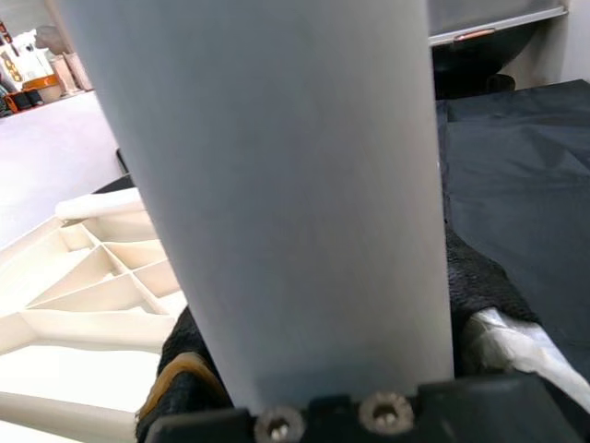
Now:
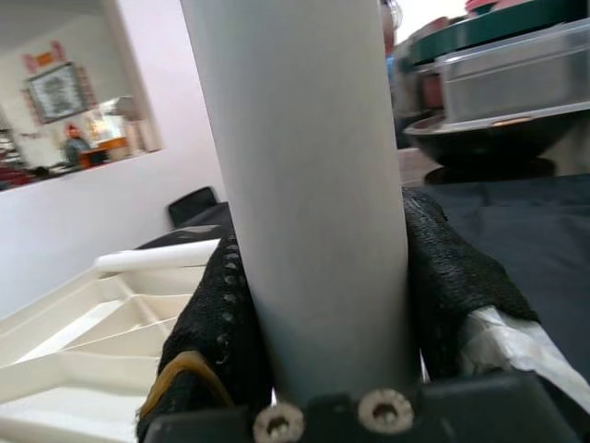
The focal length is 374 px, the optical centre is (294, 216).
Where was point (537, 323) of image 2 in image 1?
on the gripper
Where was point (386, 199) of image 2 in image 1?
moved
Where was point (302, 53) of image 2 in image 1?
out of view
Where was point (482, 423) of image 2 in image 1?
on the gripper
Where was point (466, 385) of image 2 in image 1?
on the gripper
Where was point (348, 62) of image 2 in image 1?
out of view
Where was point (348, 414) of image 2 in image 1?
on the gripper
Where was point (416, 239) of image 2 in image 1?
on the gripper
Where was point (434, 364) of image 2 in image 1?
on the gripper
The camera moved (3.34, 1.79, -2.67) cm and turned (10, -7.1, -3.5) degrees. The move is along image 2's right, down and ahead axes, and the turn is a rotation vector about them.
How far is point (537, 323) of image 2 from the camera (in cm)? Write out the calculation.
Same point in image 1: it moves with the camera, so can't triangulate
Depth ≈ 5.8 cm
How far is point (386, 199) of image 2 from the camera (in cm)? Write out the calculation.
Same point in image 1: it moved, so can't triangulate
Depth ≈ 6.3 cm
